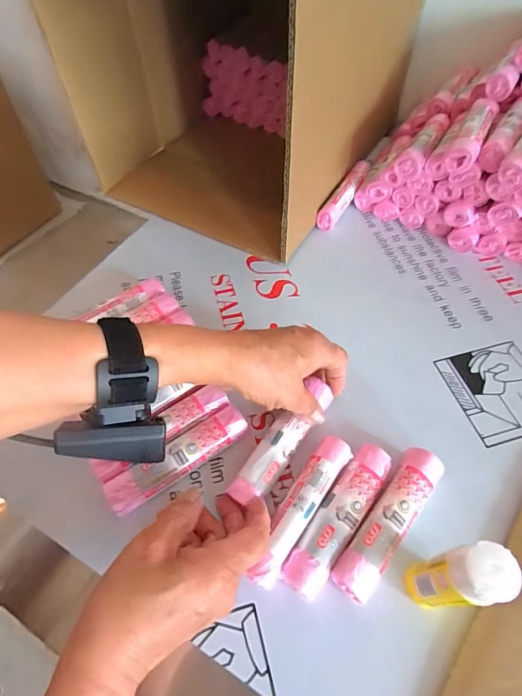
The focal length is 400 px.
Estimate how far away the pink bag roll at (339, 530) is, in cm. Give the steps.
Opposite edges: (381, 449), (294, 590)
Actual span ≈ 12.7 cm
Span in the image = √((381 - 294)² + (590 - 449)²) = 166 px
Depth = focal length × actual span / span in the image = 400 × 12.7 / 166 = 30.6 cm
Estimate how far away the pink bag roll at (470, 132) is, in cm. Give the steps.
Opposite edges: (488, 99), (450, 174)
Actual span ≈ 9.2 cm
Span in the image = √((488 - 450)² + (174 - 99)²) = 84 px
Depth = focal length × actual span / span in the image = 400 × 9.2 / 84 = 43.8 cm
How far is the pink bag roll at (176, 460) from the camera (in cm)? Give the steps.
Opposite edges: (108, 503), (243, 416)
Actual span ≈ 13.3 cm
Span in the image = √((243 - 108)² + (503 - 416)²) = 161 px
Depth = focal length × actual span / span in the image = 400 × 13.3 / 161 = 33.0 cm
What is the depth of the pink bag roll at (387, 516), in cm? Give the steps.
Opposite edges: (432, 453), (345, 593)
Actual span ≈ 12.6 cm
Span in the image = √((432 - 345)² + (593 - 453)²) = 165 px
Depth = focal length × actual span / span in the image = 400 × 12.6 / 165 = 30.5 cm
